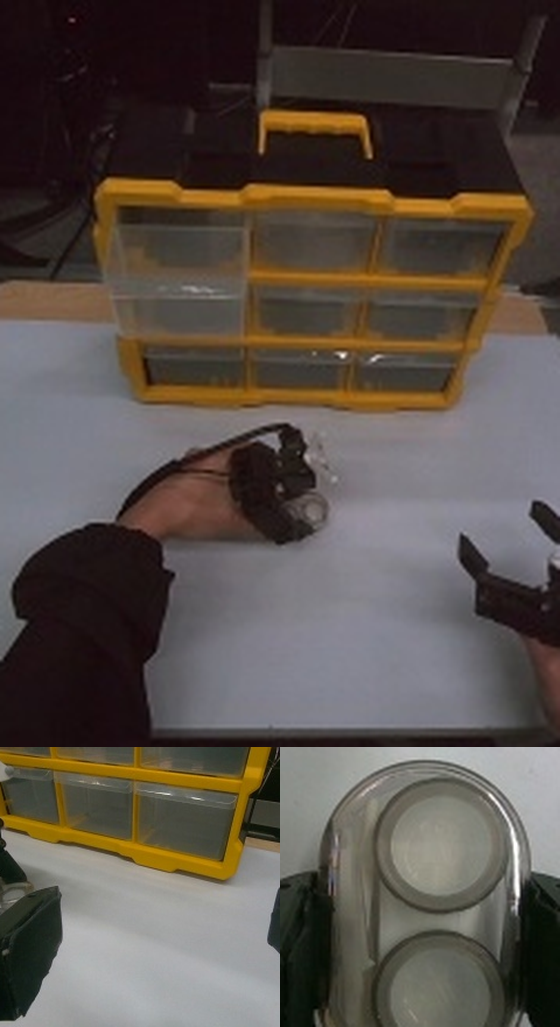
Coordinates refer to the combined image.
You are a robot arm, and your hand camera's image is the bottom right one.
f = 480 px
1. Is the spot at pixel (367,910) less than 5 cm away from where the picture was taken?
no
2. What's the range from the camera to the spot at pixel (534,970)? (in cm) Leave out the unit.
9.0
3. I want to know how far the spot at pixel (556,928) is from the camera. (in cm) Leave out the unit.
8.2
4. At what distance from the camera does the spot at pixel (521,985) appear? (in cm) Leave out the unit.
9.1
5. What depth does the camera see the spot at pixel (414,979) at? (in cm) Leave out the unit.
8.3
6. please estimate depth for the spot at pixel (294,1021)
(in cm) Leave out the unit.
7.3
